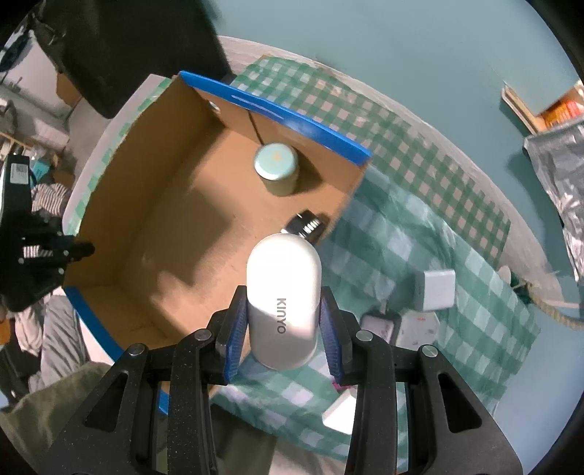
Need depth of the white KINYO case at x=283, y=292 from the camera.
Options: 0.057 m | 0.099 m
0.099 m
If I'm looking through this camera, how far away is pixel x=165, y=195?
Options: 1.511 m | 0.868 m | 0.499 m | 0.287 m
0.287 m
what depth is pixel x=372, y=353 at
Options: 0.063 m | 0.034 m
0.063 m
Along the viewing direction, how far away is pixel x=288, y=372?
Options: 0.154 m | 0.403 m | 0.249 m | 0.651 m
0.249 m
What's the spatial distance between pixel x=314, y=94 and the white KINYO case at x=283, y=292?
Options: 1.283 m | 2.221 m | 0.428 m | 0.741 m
0.741 m
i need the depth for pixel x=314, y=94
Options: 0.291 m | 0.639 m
0.639 m
